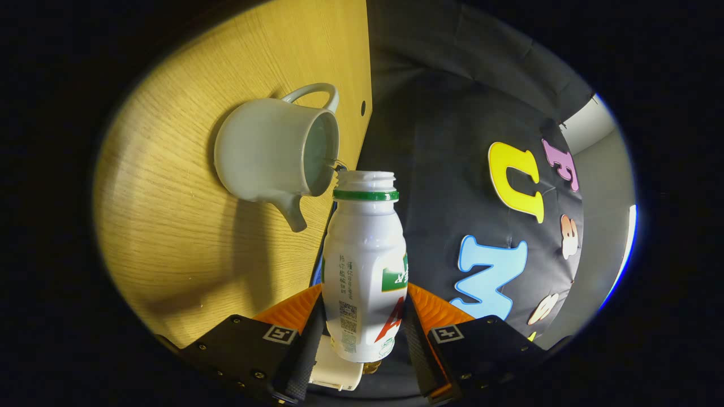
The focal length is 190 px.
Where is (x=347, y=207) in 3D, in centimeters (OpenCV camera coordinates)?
(-0.8, 0.0, 9.0)

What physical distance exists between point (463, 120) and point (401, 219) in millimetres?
482

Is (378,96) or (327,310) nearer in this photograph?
(327,310)

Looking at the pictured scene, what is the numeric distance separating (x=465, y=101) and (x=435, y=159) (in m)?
0.33

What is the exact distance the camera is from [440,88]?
486 millimetres

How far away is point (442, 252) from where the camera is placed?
0.44 metres

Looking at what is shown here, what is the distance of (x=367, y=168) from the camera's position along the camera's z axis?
21.45 inches

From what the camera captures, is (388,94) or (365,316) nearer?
(365,316)

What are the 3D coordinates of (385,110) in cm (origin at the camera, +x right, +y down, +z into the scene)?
(8.0, -39.1, 54.9)

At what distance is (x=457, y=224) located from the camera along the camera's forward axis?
453mm

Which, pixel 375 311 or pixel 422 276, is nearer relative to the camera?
pixel 375 311

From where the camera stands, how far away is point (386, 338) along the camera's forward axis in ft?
0.32

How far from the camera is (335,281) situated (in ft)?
0.29

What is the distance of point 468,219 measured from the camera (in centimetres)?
45.1

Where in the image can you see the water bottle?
[365, 265]

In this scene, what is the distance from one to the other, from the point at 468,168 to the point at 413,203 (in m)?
0.24

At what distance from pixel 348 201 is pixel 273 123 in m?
0.06

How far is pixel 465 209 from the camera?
46.1cm
